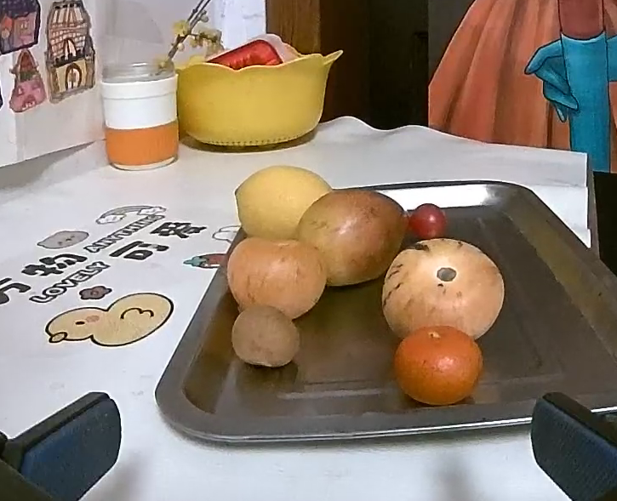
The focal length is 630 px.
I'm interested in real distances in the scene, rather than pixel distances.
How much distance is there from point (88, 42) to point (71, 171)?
0.14 metres

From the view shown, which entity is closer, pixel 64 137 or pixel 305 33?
pixel 64 137

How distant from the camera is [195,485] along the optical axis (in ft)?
0.66

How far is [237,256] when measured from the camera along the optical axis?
31.4cm

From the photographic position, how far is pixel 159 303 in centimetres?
34.2

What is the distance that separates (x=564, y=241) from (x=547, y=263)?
1.6 centimetres

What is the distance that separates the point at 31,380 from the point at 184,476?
0.10m

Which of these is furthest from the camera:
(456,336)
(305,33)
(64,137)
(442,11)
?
(442,11)

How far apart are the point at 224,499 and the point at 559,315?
0.603ft

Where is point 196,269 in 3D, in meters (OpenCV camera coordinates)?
(-0.069, 0.012, 0.389)

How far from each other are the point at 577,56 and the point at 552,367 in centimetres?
81.5

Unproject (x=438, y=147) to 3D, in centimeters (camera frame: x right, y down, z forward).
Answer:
(15.0, -11.9, 71.7)

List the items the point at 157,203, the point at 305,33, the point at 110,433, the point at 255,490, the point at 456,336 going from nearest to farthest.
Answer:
the point at 110,433 → the point at 255,490 → the point at 456,336 → the point at 157,203 → the point at 305,33

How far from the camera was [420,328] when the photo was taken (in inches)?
10.10

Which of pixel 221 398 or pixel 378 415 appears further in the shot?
pixel 221 398

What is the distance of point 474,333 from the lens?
0.26 meters

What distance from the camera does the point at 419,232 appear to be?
1.318ft

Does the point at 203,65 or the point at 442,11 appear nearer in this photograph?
the point at 203,65

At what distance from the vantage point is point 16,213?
0.51 m

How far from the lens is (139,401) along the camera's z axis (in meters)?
0.25

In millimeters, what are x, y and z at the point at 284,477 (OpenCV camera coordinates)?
(-8, 77, 205)

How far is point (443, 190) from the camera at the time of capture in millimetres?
475

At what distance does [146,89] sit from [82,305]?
345 mm
